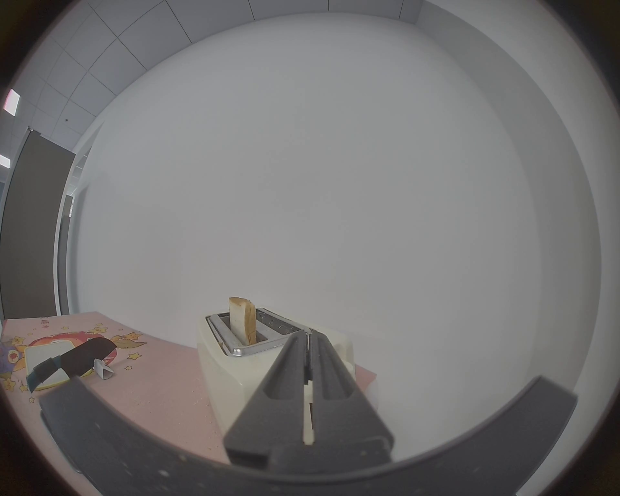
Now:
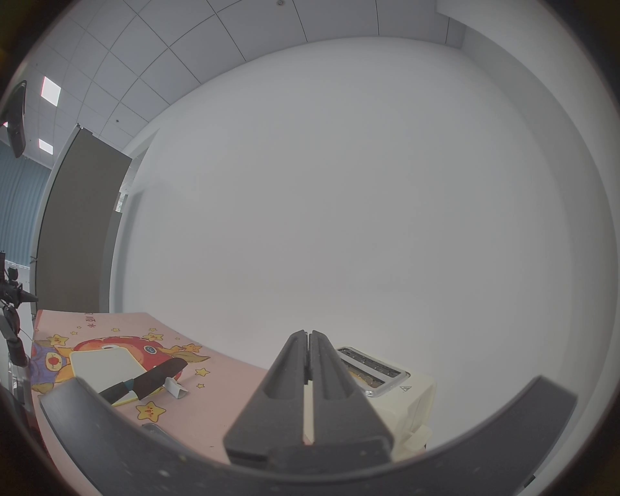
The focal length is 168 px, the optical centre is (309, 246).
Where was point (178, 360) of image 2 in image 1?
[103, 341]
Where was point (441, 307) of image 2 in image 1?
[378, 259]
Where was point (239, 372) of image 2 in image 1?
[172, 354]
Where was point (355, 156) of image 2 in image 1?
[277, 114]
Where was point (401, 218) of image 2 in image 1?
[324, 167]
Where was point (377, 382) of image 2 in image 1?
[257, 340]
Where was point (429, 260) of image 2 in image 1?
[358, 207]
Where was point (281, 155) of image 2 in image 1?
[206, 124]
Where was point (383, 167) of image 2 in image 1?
[306, 120]
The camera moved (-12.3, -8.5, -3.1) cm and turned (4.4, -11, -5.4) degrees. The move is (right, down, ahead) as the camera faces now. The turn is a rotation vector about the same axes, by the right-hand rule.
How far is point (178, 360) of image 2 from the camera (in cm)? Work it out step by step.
Same point in image 1: (103, 341)
Lens distortion: too large to triangulate
Depth ≈ 28.3 cm
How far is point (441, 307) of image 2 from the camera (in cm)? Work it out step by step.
Same point in image 1: (378, 259)
Lens distortion: too large to triangulate
Depth ≈ 34.9 cm
